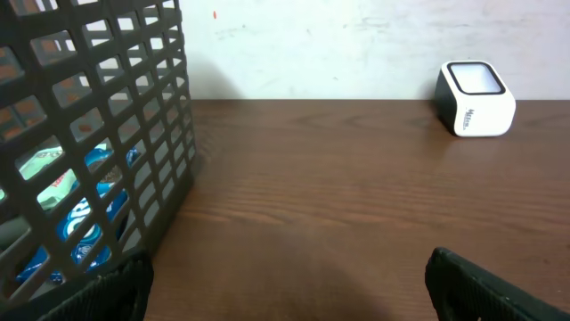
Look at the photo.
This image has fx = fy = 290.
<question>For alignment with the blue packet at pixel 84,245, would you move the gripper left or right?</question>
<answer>The answer is left.</answer>
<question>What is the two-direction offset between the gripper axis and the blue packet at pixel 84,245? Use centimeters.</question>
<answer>You'd move 13.6 centimeters left and 6.4 centimeters down.</answer>
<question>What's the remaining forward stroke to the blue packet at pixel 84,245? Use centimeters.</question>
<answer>7.7 centimeters.</answer>
